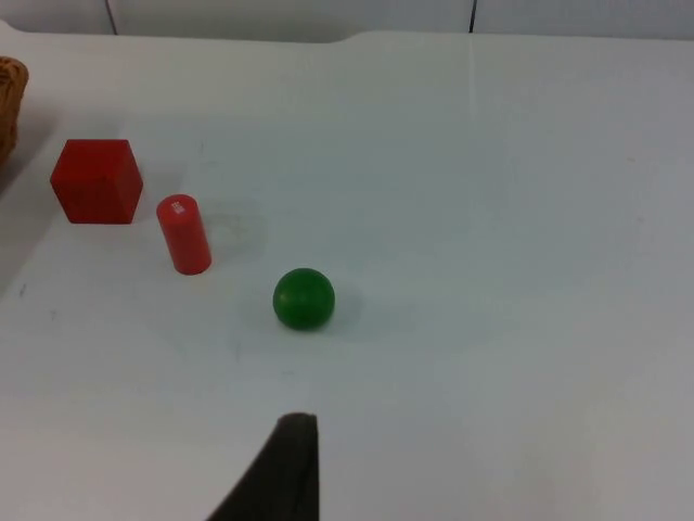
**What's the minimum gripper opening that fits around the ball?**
4.3 cm

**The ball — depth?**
45.6 cm

